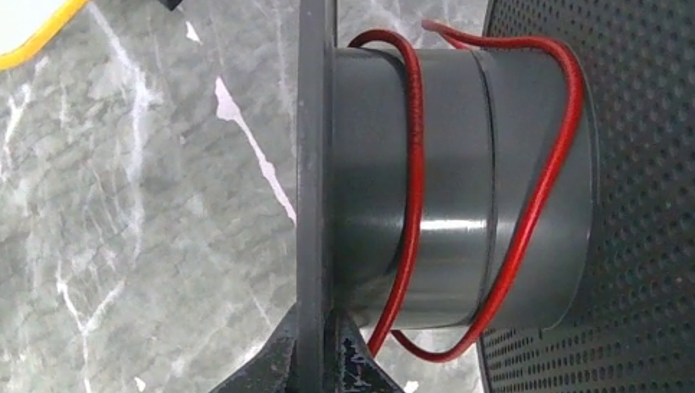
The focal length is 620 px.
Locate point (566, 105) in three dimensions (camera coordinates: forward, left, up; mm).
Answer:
(149, -52, 21)

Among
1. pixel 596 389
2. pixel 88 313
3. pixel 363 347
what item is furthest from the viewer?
pixel 88 313

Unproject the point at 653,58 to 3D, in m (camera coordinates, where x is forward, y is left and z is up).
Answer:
(0.126, -0.061, 0.027)

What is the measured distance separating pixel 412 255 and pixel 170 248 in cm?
17.9

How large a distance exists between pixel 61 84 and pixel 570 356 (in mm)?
248

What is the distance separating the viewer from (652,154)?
0.410 feet

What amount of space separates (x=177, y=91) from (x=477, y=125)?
0.188 meters

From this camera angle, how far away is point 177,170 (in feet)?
0.962

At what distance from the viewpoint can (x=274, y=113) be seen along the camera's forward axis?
0.302 metres

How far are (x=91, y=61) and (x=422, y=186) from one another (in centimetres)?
21.1

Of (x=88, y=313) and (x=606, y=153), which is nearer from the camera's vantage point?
(x=606, y=153)

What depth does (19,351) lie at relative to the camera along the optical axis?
27.6 cm

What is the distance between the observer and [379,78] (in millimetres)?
147

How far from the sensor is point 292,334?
0.117 meters

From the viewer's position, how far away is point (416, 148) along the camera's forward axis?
5.51 inches

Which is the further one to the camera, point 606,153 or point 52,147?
point 52,147

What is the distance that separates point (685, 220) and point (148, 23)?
25.3 centimetres

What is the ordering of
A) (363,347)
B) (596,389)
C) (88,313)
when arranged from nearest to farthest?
(363,347) → (596,389) → (88,313)

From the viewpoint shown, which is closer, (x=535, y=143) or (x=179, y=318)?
(x=535, y=143)

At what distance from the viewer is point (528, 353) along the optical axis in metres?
0.176

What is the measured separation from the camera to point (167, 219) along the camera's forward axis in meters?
0.291

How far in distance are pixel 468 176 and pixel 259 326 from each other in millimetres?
177

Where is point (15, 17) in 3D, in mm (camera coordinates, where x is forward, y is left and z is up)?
(254, 133, 71)
